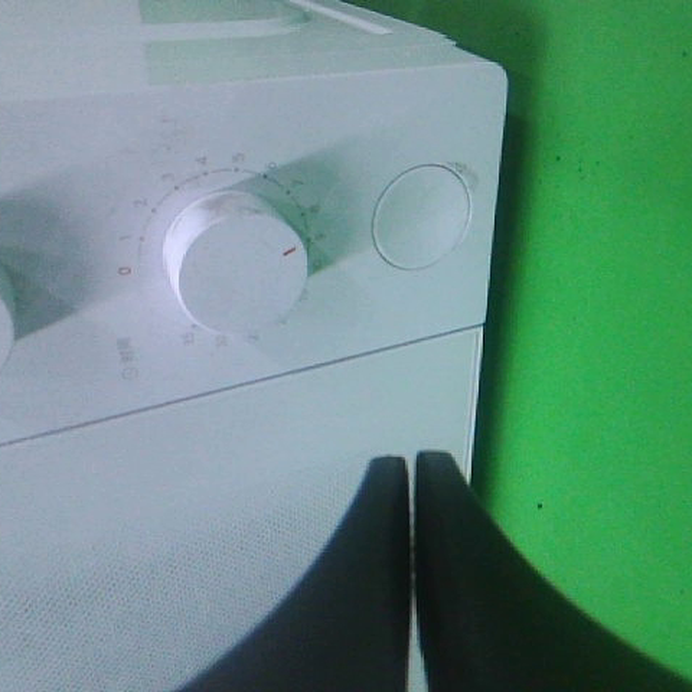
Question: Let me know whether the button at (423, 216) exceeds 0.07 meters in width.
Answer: No

